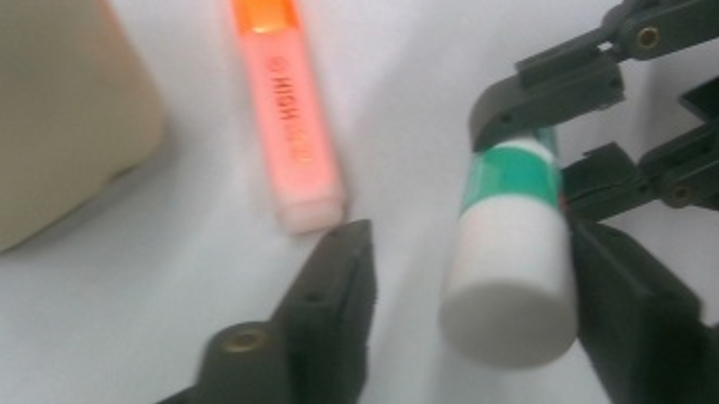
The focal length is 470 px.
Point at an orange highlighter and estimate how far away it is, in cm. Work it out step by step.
Position in the image: (292, 109)
Endpoints: (253, 104), (316, 88)
Size in pixels = √((316 − 253)² + (104 − 88)²) = 65 px
True size ≈ 2.4 cm
Distance = focal length × true size ÷ size in pixels = 470 × 2.4 ÷ 65 = 17.4 cm
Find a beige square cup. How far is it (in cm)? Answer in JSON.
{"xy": [42, 109], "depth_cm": 11.6}
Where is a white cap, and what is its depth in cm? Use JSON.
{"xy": [509, 294], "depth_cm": 8.0}
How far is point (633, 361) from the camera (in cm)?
7.3
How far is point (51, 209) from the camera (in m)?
0.14
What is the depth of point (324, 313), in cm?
7.2
